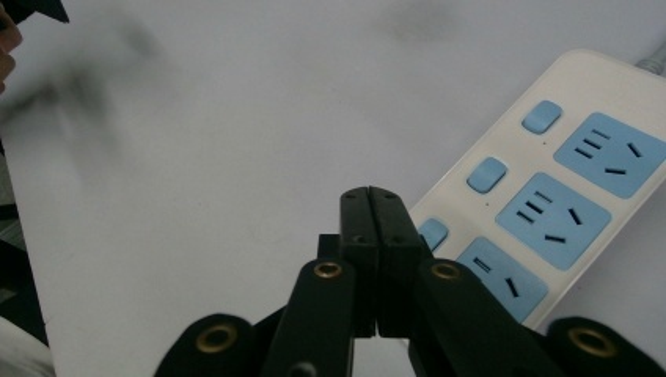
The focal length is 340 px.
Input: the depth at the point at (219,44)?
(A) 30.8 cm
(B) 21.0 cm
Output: A
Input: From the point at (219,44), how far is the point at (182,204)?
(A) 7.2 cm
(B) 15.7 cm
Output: B
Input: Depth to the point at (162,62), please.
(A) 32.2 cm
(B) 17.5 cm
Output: A
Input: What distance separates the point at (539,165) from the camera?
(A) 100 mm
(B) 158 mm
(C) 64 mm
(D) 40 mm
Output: B
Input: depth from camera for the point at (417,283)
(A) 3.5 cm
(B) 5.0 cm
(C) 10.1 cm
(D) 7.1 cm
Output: D
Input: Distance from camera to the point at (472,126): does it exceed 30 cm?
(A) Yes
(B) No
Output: B
